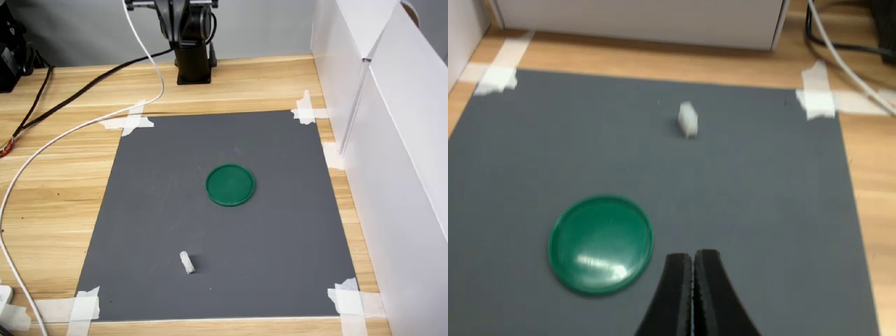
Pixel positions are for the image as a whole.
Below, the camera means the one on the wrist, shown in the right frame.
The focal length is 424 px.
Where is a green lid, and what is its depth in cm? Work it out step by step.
Location: (601, 243)
Edge pixels: (549, 245), (653, 245)
Span in pixels = 653 − 549 = 104 px
Physical span ≈ 8.5 cm
Depth = focal length × physical span ÷ span in pixels = 424 × 8.5 ÷ 104 = 34.7 cm
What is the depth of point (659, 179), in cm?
40.3
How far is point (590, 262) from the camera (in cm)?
34.8
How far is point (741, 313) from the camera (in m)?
0.135
